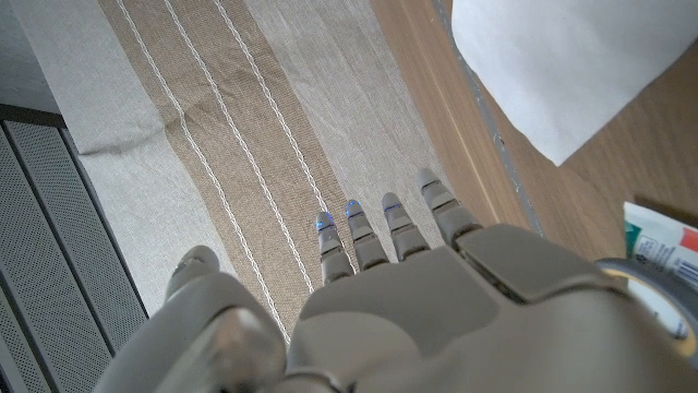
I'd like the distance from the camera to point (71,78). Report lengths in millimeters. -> About 642 mm.
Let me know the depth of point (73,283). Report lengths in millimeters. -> About 1124 mm.
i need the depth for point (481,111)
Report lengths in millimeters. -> About 263 mm.
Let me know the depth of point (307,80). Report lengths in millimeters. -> About 540 mm.
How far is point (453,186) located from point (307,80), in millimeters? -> About 378 mm.
